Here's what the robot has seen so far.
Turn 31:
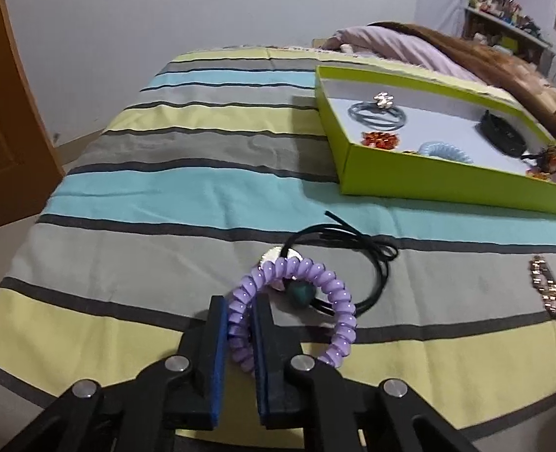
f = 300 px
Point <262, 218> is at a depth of 16.3 centimetres.
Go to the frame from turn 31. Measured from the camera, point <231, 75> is 31.3 centimetres away.
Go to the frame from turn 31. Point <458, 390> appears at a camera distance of 10.3 centimetres.
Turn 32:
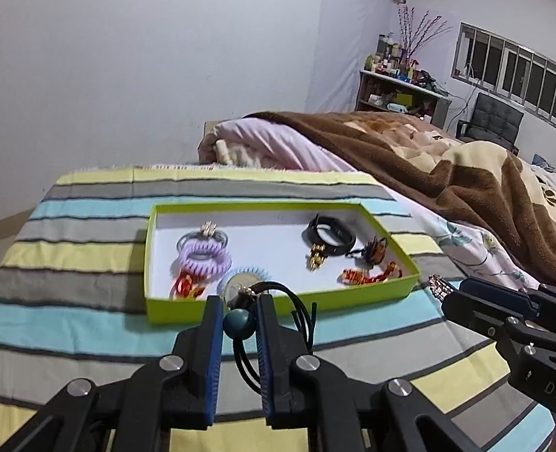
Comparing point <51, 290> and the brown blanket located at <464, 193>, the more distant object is the brown blanket located at <464, 193>.
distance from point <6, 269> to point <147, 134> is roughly 118.0 centimetres
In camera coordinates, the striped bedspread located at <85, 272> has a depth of 26.2 centimetres.
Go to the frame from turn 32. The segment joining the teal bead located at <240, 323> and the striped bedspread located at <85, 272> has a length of 23.5 centimetres.
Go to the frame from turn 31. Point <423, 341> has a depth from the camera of 12.0 centimetres.
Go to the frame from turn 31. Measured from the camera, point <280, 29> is 115.0 centimetres away.
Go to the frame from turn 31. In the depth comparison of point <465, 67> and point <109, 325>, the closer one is point <109, 325>.
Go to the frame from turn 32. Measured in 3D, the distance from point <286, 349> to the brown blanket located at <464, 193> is 77.4 centimetres.
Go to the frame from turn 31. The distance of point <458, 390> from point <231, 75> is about 34.8 centimetres.
